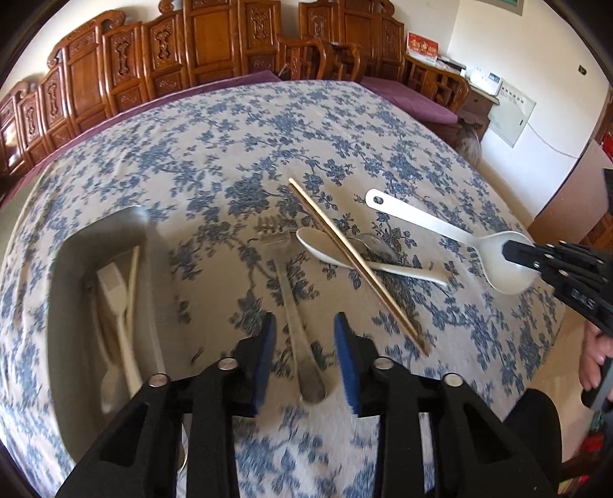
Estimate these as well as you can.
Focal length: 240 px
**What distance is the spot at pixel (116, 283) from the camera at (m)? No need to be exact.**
Looks like 0.17 meters.

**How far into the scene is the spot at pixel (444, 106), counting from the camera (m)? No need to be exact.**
Looks like 0.93 meters.

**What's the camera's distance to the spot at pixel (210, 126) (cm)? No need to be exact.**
It's 35 centimeters away.

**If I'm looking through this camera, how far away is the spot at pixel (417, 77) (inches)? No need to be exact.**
39 inches, roughly.

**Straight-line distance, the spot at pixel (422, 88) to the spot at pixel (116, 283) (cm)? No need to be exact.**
Estimated: 158 centimeters.

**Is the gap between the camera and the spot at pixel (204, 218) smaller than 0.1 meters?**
Nope

